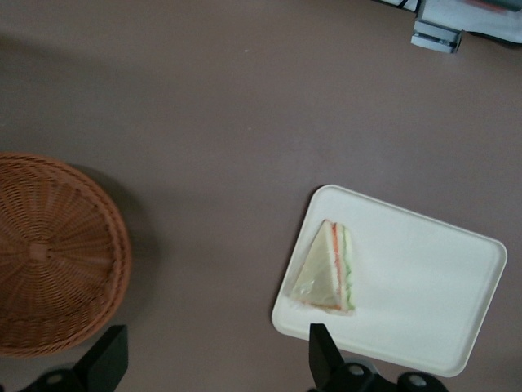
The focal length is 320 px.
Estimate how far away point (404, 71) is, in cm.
52.7
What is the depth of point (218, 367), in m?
0.536
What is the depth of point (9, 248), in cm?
47.7
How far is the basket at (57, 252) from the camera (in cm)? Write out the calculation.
Actual span ≈ 26.7 cm
Edges: (65, 164), (65, 349)
Span in the image = 349 − 164 = 185 px
Distance from the camera = focal length × actual span / span in the image = 320 × 26.7 / 185 = 46.2 cm
